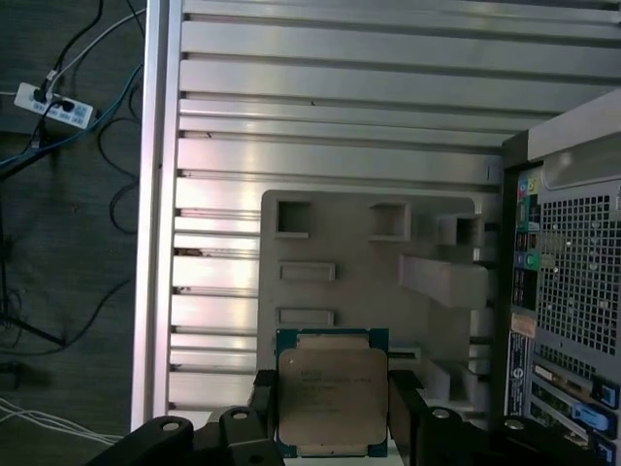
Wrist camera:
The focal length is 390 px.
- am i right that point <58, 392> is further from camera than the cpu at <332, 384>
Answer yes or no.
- Yes.
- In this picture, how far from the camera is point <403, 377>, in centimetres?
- 14.6 cm.
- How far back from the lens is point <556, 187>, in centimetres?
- 32.3 cm.
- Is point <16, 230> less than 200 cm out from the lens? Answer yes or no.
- Yes.
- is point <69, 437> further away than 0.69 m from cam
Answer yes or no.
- Yes.
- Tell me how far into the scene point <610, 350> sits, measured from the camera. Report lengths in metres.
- 0.262 m.
